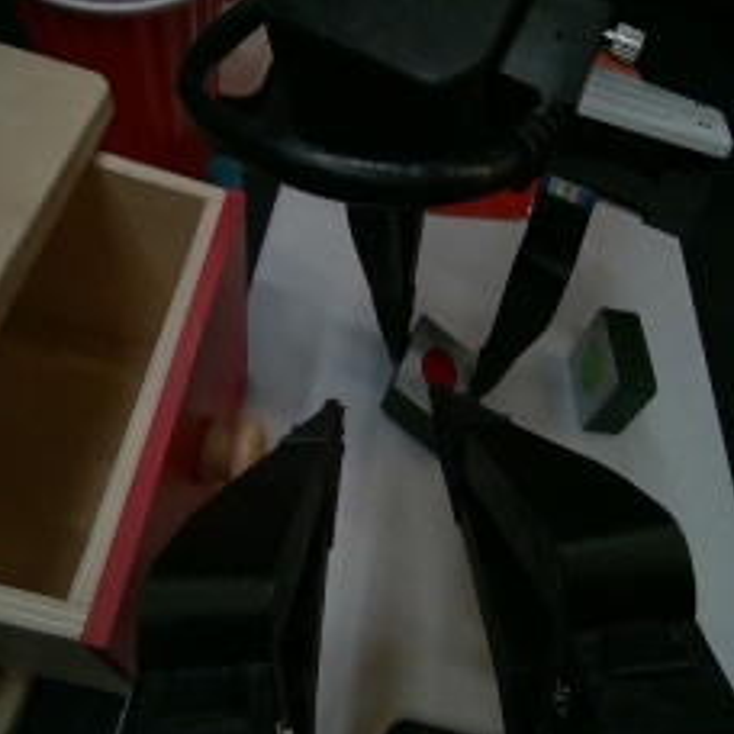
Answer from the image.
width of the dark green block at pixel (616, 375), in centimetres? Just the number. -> 3.8
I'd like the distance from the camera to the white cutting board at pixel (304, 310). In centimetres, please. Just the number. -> 26.9
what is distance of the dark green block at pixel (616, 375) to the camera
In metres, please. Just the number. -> 0.237
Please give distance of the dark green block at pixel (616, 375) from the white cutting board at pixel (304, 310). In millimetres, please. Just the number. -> 159
